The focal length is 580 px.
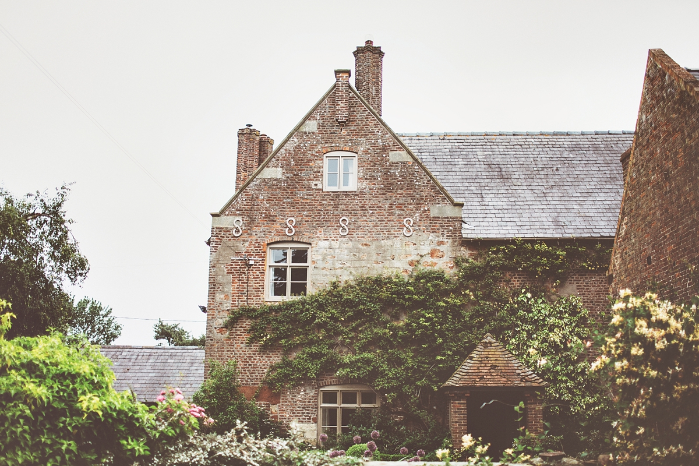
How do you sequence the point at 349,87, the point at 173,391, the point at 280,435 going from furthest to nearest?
the point at 349,87, the point at 280,435, the point at 173,391

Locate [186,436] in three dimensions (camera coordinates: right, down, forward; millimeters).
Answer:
(-2306, 2865, 8133)

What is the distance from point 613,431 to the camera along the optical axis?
25.1ft

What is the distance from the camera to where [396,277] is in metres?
15.4

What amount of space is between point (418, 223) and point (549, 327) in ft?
14.2

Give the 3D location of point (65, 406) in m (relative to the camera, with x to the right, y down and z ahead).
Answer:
(-3.46, 2.11, 7.03)

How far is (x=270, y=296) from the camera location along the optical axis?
613 inches

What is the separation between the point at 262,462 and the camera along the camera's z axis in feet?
25.9

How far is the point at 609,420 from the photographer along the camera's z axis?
9727 mm

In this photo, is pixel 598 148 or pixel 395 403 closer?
pixel 395 403

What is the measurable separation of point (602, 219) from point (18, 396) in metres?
14.8

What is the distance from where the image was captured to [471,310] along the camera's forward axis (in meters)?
14.9

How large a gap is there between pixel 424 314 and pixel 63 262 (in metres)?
11.3

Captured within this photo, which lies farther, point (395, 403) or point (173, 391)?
point (395, 403)

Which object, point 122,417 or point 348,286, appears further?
point 348,286

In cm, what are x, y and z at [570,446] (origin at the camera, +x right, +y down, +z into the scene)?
(518, 500, 1350)

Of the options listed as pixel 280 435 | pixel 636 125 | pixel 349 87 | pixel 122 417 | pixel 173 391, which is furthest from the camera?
pixel 349 87

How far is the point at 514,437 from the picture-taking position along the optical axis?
45.8 feet

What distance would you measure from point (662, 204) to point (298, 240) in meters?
8.89

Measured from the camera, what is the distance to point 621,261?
12.4 m

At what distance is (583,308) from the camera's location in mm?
15086

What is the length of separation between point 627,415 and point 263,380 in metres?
9.67

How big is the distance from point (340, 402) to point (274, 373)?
6.07ft
